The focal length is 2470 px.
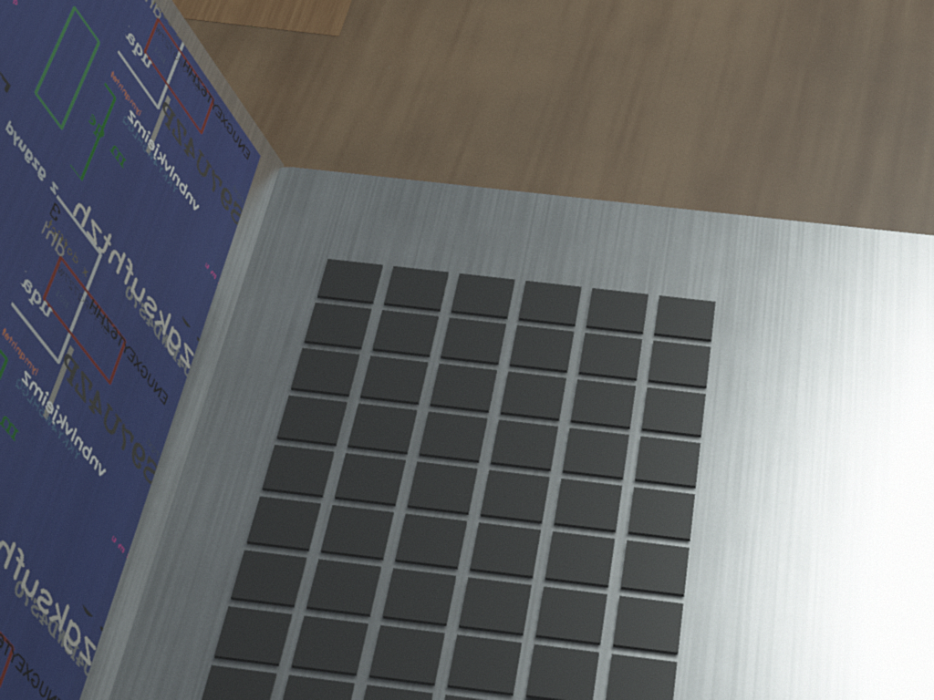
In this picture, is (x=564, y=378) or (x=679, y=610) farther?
(x=564, y=378)

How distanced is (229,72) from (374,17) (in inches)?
2.18

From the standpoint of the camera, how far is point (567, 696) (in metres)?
0.589

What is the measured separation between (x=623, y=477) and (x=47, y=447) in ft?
0.495

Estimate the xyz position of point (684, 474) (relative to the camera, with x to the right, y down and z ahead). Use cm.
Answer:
(5.7, 3.3, 64.4)

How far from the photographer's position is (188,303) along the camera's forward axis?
0.667 m

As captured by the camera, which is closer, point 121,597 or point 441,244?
point 121,597

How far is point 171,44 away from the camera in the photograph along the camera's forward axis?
696 millimetres

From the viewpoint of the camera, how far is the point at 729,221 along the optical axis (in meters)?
0.722

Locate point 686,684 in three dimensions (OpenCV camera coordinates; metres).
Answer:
(0.053, 0.080, 0.594)

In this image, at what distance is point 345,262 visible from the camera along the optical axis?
2.308 ft

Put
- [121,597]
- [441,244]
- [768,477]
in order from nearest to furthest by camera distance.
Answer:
[121,597] → [768,477] → [441,244]

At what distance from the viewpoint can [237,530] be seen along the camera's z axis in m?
0.628

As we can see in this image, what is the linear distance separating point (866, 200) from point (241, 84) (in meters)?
0.201

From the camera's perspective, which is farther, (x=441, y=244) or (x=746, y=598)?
(x=441, y=244)

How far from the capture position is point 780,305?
2.281 feet

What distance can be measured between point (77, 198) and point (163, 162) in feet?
0.158

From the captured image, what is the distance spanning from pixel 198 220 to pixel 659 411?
0.454 ft

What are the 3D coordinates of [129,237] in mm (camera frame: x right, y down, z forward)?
(-89, -30, 649)

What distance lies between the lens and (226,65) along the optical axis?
0.793 m

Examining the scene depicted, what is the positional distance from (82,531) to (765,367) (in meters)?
0.197

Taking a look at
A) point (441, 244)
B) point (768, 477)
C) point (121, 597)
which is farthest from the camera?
point (441, 244)

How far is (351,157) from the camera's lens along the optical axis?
76.0 cm
